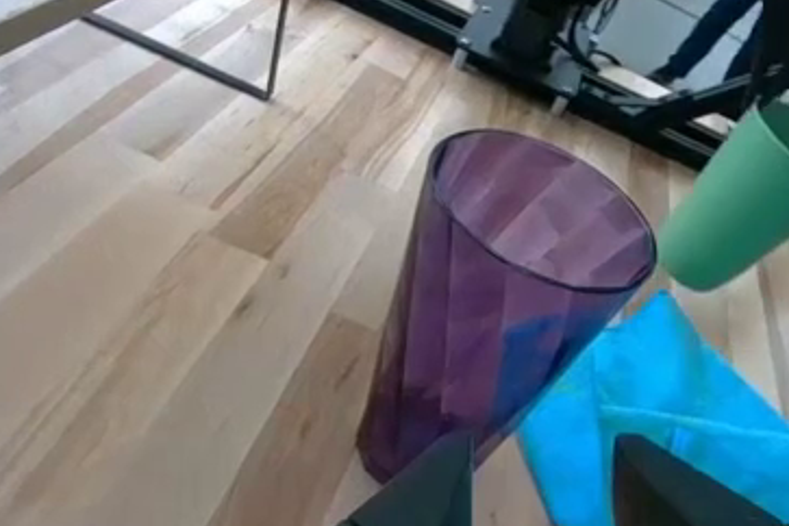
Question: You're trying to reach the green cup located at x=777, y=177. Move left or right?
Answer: right

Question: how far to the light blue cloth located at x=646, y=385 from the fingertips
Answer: 34.6 centimeters

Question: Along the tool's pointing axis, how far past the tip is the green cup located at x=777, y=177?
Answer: 37.0 centimeters

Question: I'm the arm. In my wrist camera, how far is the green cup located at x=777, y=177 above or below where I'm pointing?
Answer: 0.4 centimeters up

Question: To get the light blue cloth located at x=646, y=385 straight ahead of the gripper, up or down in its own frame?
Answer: down

